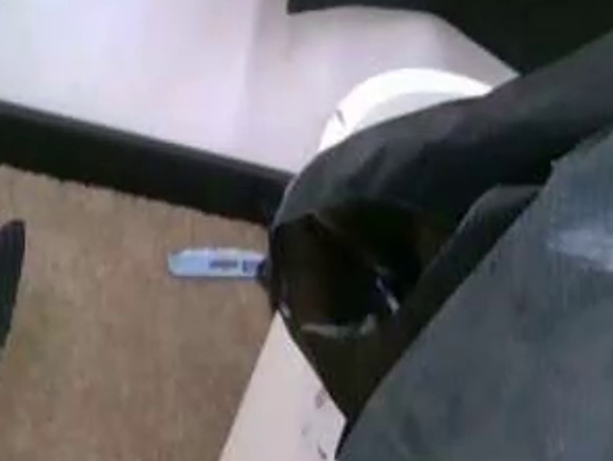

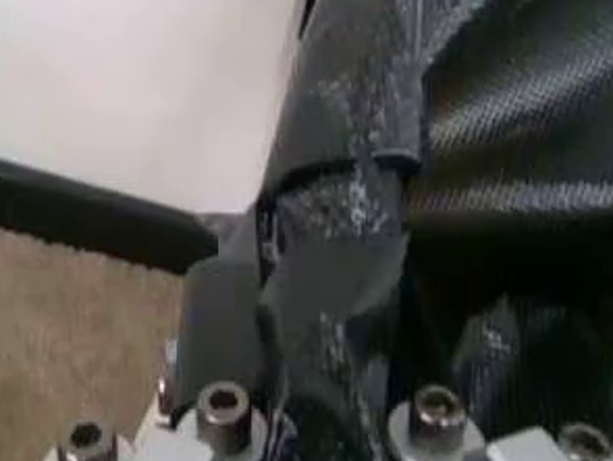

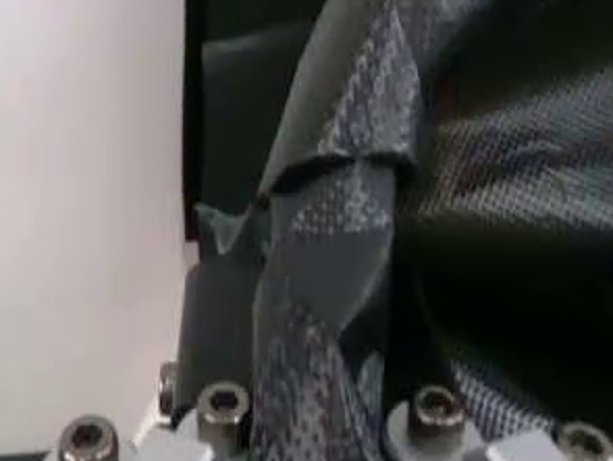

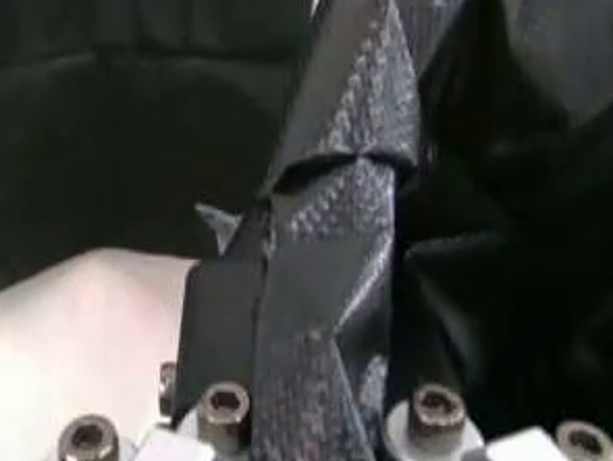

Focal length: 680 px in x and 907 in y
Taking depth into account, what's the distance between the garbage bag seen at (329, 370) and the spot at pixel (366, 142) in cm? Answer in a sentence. From the garbage bag seen at (329, 370) to the spot at pixel (366, 142) it is 3.3 centimeters.
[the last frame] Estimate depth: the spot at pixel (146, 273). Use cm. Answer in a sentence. Relative to the camera, the spot at pixel (146, 273) sits at a depth of 52.6 centimeters.
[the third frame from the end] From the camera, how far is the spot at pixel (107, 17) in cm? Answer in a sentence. The estimated depth of the spot at pixel (107, 17) from the camera is 41.3 centimeters.
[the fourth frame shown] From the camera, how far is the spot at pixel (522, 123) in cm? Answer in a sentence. By my estimate, the spot at pixel (522, 123) is 13.9 centimeters from the camera.
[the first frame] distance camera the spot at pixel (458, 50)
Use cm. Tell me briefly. The spot at pixel (458, 50) sits 61.9 centimeters from the camera.
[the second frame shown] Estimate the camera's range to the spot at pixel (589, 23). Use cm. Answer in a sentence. By my estimate, the spot at pixel (589, 23) is 13.0 centimeters from the camera.
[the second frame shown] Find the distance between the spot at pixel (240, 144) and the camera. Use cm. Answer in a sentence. Seen from the camera, the spot at pixel (240, 144) lies at a depth of 48.9 centimeters.
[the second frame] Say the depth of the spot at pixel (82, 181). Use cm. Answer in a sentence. Along the camera's viewing axis, the spot at pixel (82, 181) is 49.1 centimeters out.
